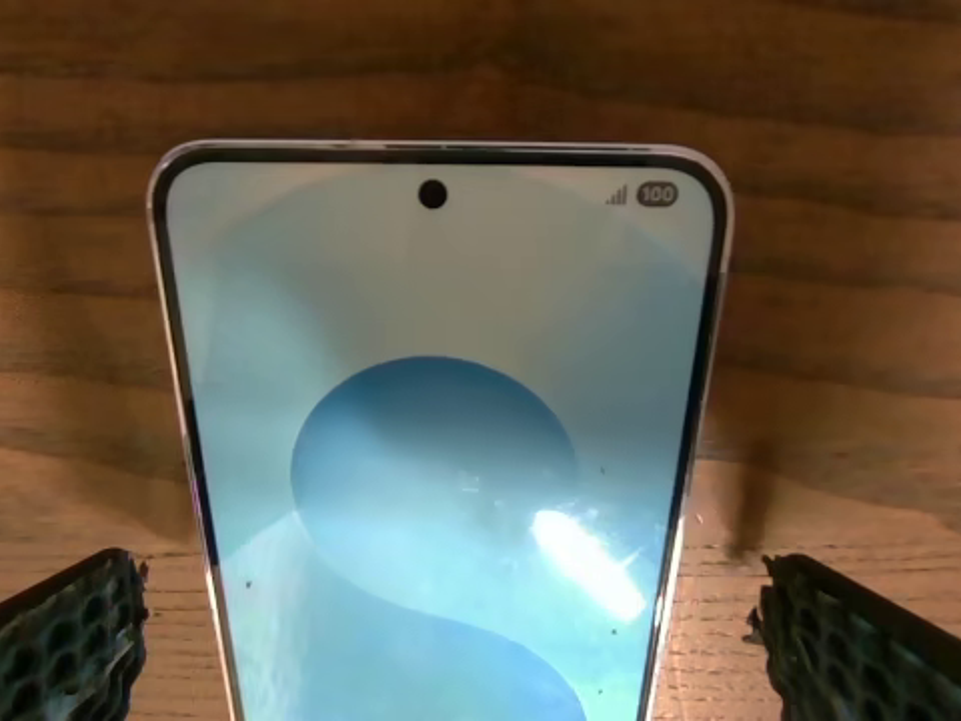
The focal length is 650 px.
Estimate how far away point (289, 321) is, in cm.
8.3
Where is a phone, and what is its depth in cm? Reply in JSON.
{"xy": [441, 299], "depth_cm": 8.1}
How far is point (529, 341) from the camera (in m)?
0.08
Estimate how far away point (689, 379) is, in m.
0.08
